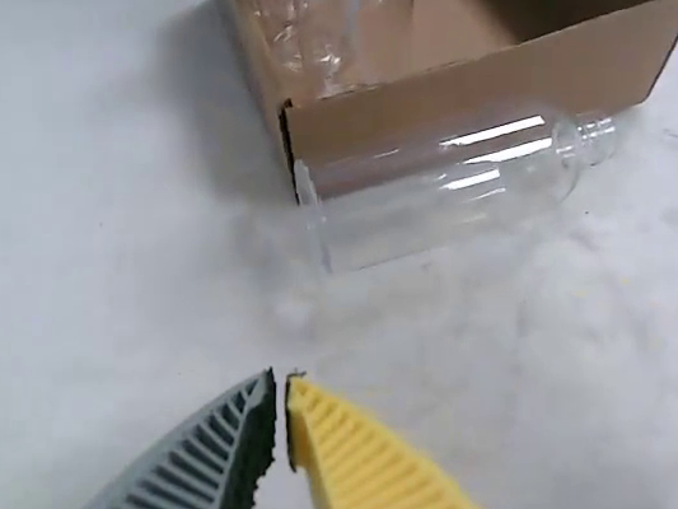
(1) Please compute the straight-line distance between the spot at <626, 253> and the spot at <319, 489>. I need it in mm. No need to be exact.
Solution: 162mm
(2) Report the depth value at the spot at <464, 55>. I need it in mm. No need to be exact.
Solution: 270mm
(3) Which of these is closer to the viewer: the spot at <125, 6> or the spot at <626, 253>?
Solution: The spot at <626, 253>
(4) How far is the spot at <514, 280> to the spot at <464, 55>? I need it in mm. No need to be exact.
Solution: 118mm
